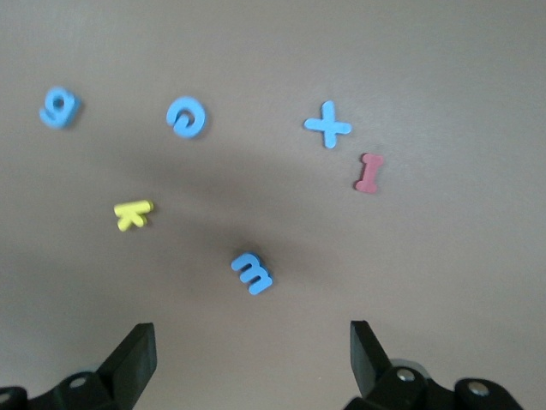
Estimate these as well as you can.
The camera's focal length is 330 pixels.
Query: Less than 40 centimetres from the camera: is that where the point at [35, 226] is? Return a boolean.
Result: True
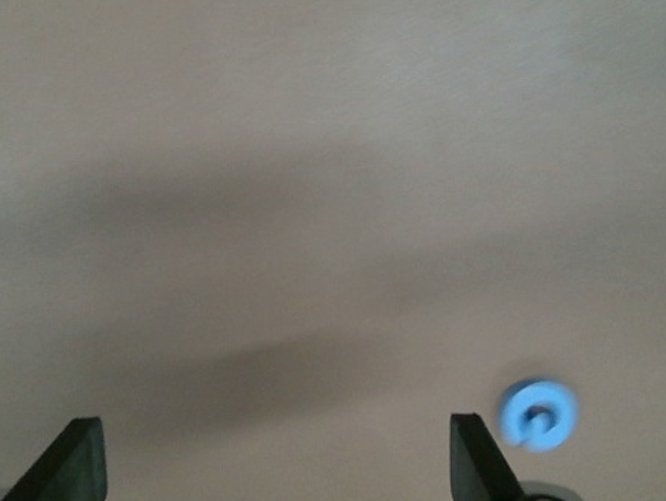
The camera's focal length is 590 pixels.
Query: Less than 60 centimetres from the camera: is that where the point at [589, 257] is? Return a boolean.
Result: True
